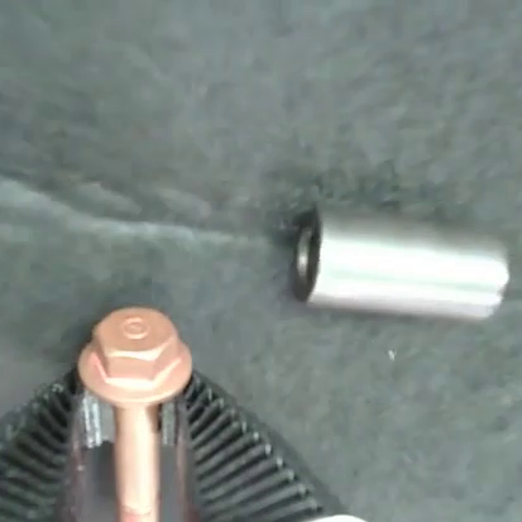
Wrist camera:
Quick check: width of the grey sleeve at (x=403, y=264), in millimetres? 18mm
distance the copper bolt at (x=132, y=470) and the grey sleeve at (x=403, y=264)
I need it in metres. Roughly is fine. 0.07m
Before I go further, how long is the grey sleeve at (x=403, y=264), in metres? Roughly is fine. 0.04m
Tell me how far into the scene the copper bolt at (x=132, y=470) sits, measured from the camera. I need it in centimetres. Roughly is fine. 12cm
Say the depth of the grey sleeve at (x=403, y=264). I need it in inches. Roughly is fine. 4in
